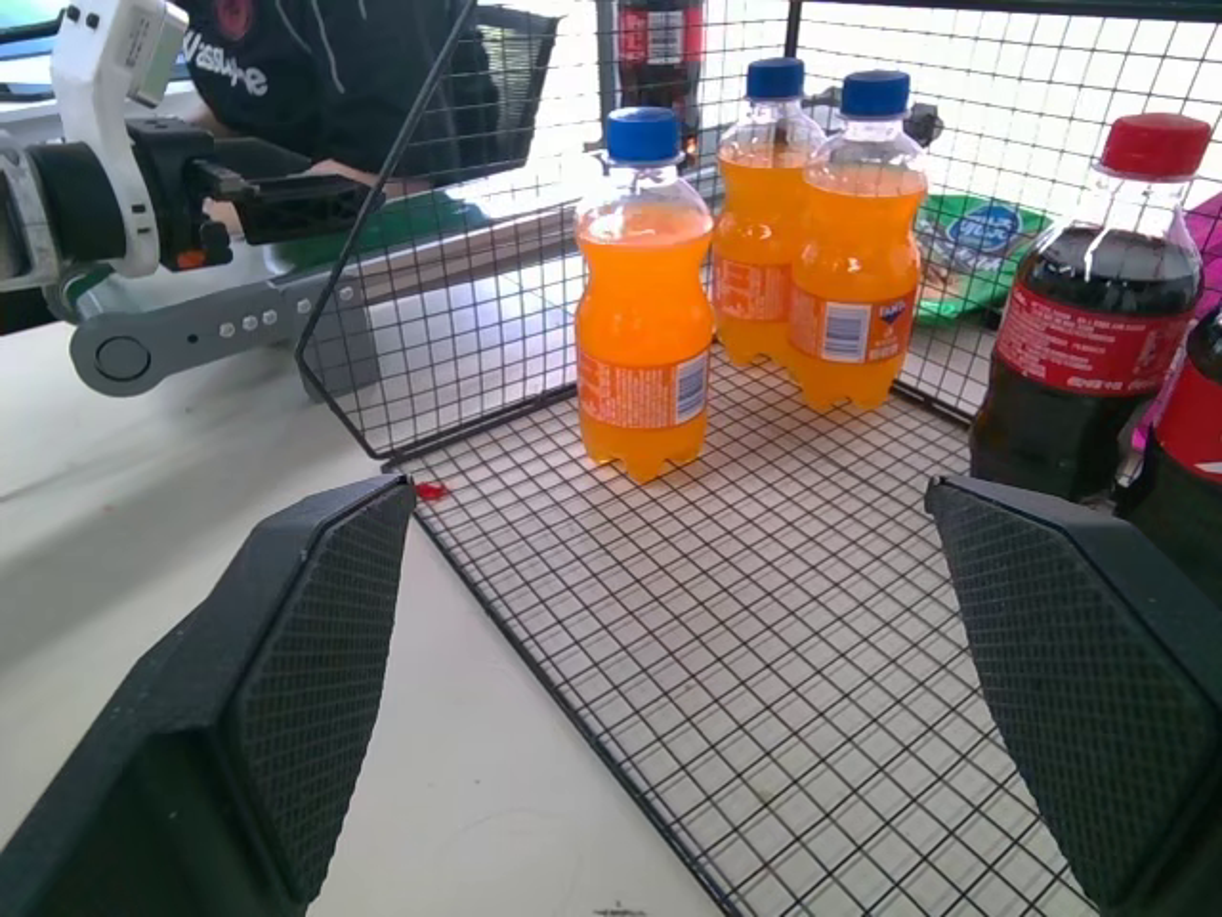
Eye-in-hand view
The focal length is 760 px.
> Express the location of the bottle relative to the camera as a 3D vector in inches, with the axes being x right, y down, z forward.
[0.7, -3.6, 11.8]
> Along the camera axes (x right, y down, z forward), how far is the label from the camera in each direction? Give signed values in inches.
[6.7, -1.5, 10.9]
